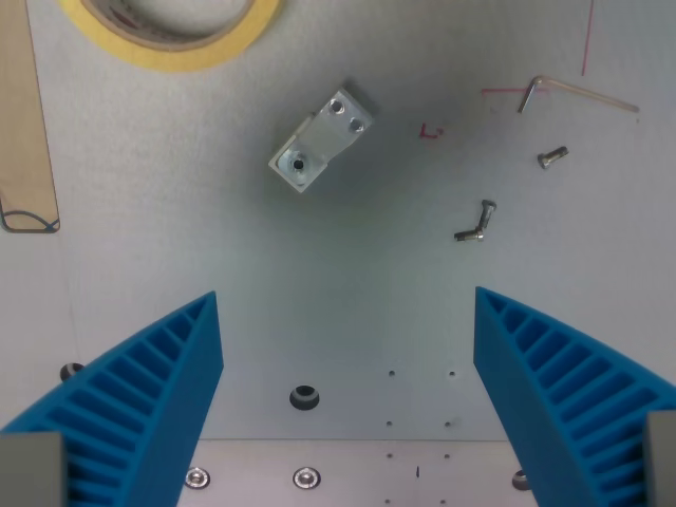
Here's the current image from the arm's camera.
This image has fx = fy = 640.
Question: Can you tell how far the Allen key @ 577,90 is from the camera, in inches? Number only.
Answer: 10.2

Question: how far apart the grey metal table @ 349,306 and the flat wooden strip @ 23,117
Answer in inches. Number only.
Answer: 6.2

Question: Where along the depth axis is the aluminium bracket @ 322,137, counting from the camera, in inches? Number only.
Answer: 9.9

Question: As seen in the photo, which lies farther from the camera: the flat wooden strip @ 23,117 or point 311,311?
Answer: point 311,311

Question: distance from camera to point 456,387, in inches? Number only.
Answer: 12.6

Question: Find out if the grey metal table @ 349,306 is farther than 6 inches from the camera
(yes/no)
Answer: Yes

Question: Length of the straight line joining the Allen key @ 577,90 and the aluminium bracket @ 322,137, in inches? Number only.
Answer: 4.1

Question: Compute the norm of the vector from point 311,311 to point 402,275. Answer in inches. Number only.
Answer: 1.8

